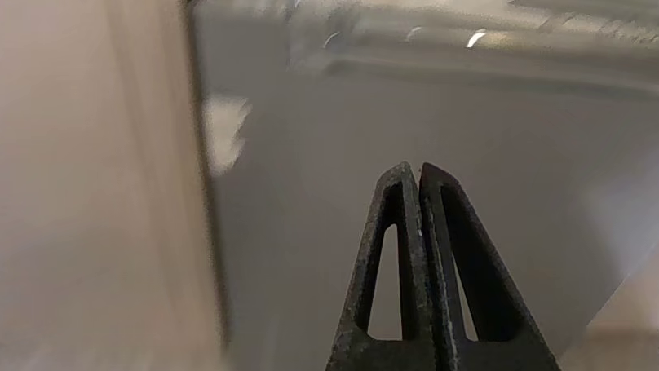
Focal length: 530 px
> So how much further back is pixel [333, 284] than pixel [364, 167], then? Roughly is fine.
About 16 centimeters
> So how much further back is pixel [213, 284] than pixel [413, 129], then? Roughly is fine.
About 33 centimeters
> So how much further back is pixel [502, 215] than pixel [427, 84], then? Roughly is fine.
About 15 centimeters
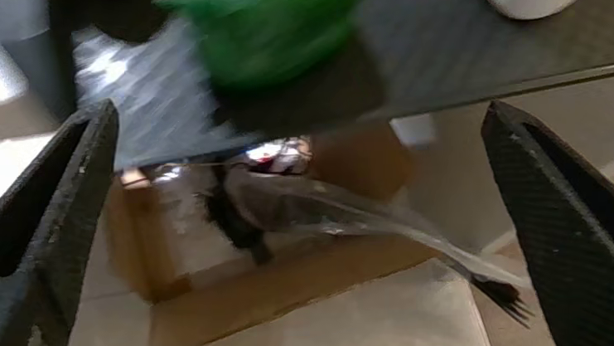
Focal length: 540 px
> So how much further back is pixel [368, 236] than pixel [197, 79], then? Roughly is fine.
About 75 centimeters
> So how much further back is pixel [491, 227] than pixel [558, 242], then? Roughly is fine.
About 70 centimeters
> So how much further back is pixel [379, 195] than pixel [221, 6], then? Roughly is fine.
About 72 centimeters
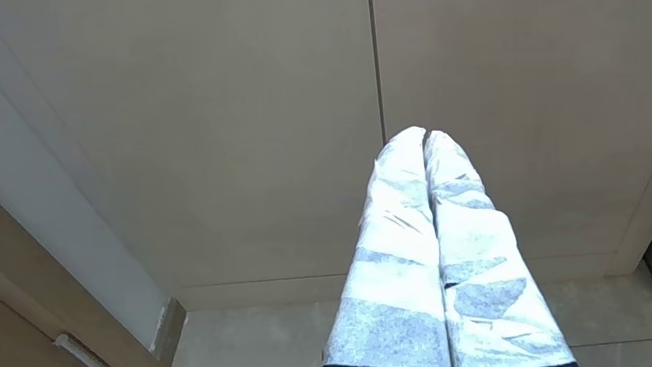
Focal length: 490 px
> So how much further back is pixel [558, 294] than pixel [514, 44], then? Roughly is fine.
About 43 centimeters
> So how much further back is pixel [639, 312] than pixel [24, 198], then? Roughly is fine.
About 21 centimeters
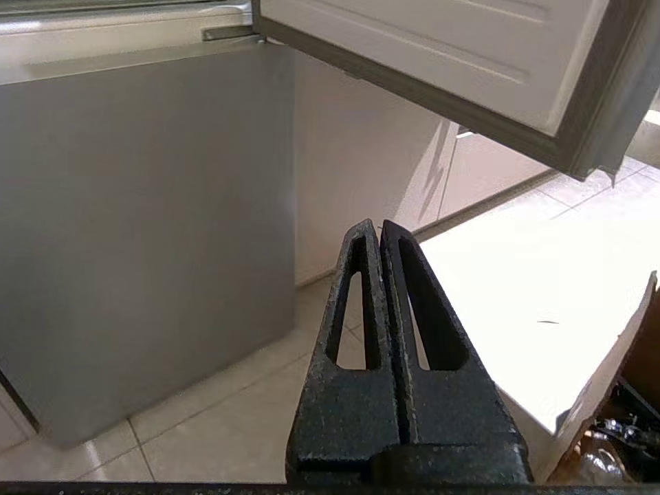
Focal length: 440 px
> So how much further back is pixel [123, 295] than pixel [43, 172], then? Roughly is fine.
About 20 centimeters
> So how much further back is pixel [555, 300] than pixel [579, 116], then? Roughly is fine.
About 109 centimeters
